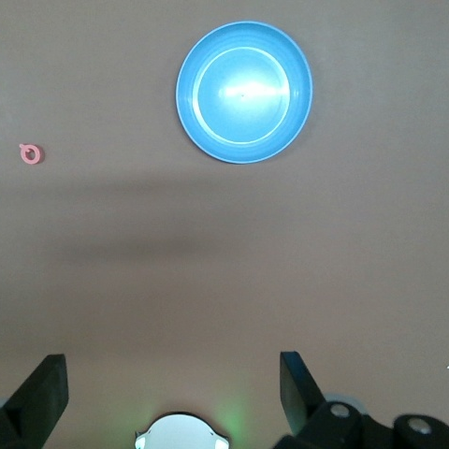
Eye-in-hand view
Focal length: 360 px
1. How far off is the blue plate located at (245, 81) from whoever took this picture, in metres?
0.539
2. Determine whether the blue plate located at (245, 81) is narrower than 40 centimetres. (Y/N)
Y
